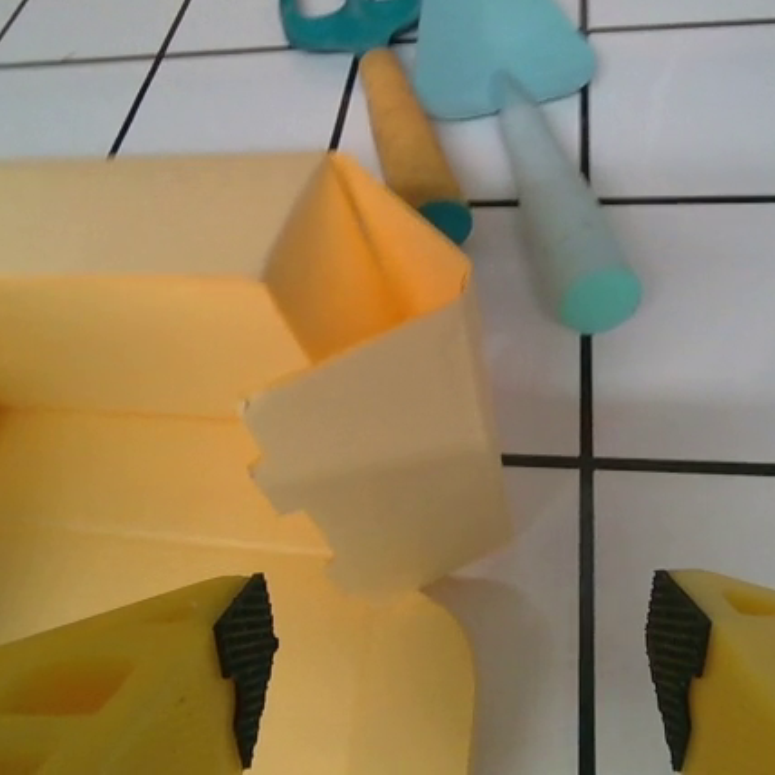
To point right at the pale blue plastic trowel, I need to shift 1 inch to the right and 1 inch up.
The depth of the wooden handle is 11 inches.
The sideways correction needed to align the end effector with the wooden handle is 1 inch to the left.
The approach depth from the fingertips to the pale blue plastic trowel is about 7 inches.
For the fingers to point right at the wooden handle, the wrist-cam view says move up.
